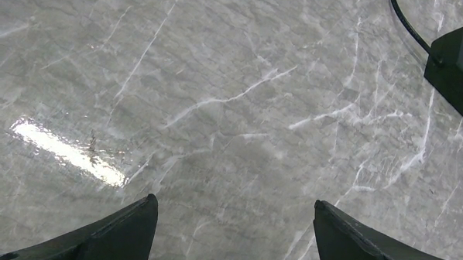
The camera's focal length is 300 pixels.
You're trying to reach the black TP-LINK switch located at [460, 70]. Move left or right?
right

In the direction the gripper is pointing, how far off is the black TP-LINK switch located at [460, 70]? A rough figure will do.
21 centimeters

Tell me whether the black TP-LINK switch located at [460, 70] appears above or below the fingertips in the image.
above

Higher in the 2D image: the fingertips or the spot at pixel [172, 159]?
the spot at pixel [172, 159]

